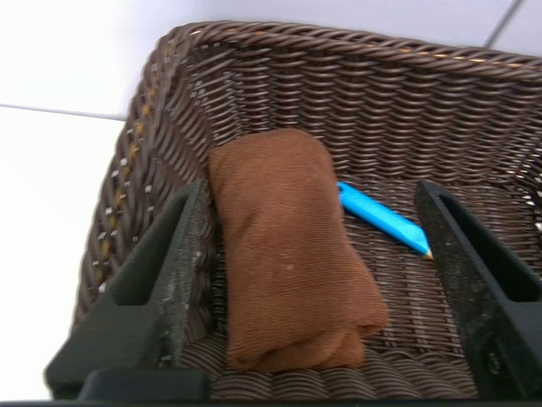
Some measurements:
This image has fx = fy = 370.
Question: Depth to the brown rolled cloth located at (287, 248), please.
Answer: 0.184 meters.

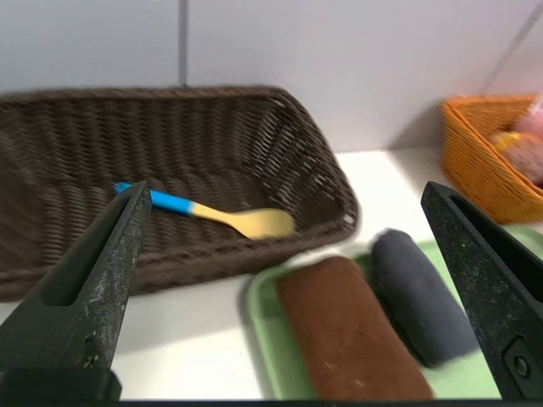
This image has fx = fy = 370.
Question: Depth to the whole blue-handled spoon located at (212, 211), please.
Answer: 0.375 meters.

